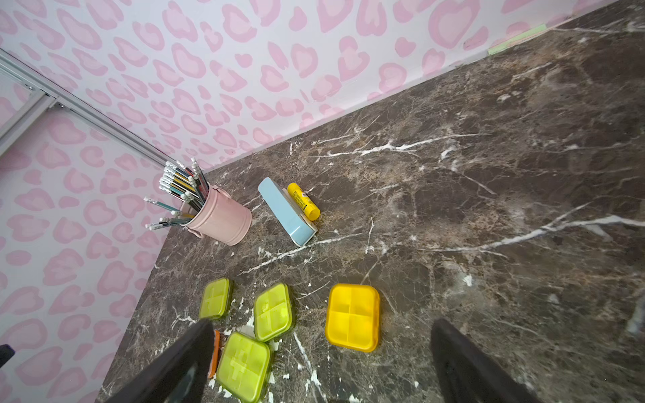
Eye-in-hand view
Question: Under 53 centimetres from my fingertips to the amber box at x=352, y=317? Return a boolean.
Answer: True

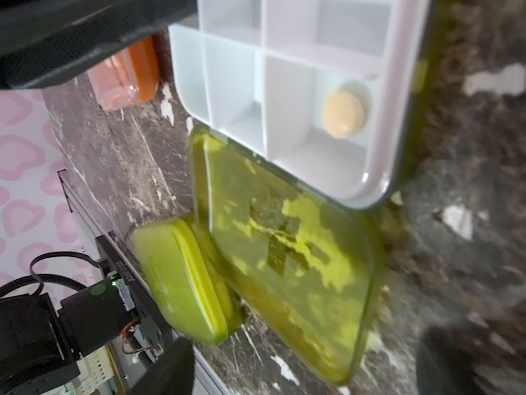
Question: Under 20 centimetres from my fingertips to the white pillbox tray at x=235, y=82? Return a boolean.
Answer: True

